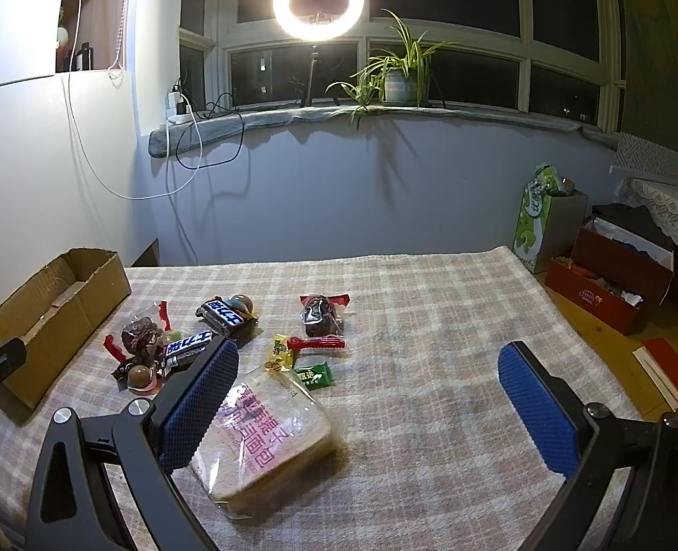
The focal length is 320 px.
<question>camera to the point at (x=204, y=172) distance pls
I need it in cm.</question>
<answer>77.7 centimetres</answer>
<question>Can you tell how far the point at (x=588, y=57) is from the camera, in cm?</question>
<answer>106.8 centimetres</answer>
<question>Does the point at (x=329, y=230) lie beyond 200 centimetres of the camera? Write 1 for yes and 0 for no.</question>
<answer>0</answer>
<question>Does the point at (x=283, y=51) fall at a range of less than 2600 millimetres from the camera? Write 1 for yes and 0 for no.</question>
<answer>1</answer>
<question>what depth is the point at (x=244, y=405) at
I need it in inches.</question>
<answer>8.2 inches</answer>
